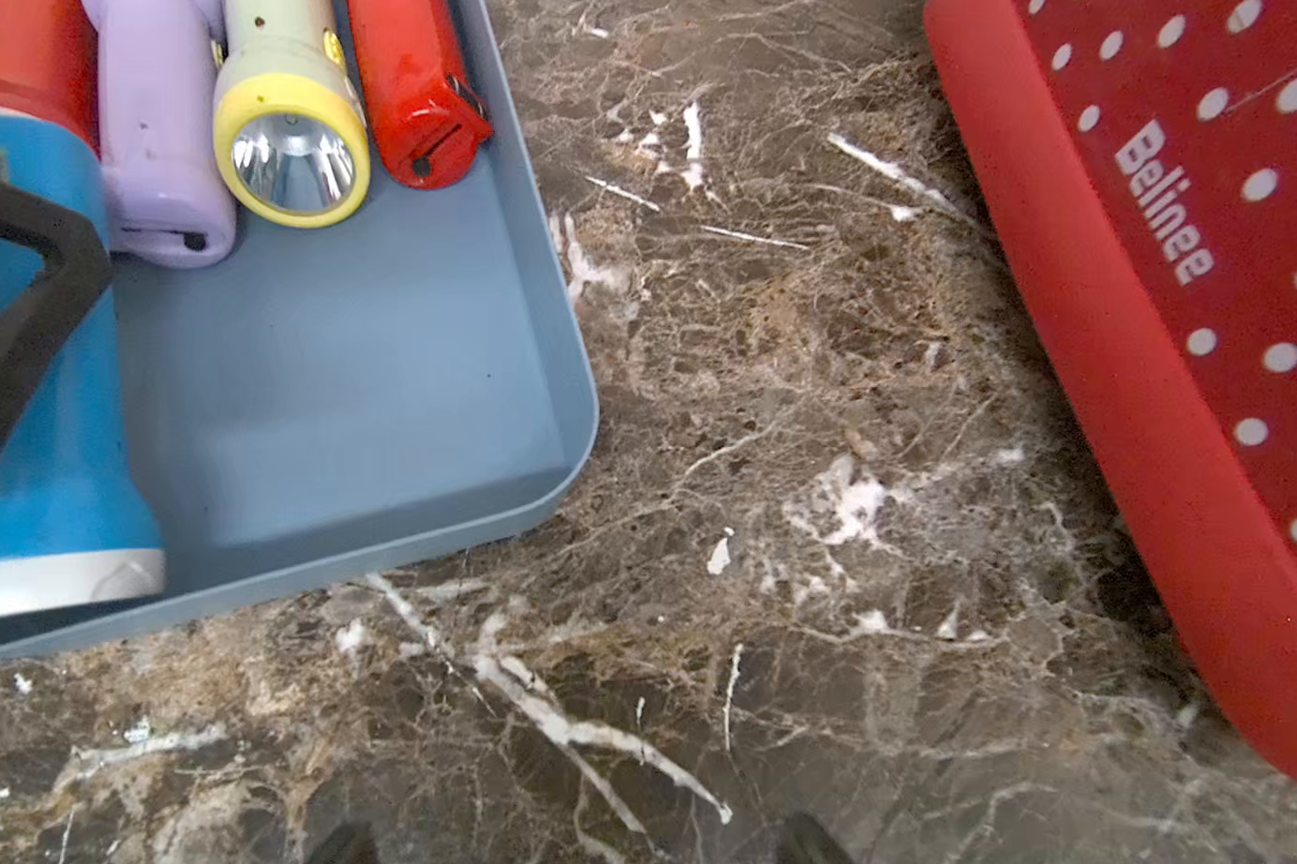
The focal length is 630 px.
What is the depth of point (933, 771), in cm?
17.7
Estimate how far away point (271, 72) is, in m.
0.19
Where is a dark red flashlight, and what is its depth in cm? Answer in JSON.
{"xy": [430, 114], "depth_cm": 20.4}
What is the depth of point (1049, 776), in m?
0.18
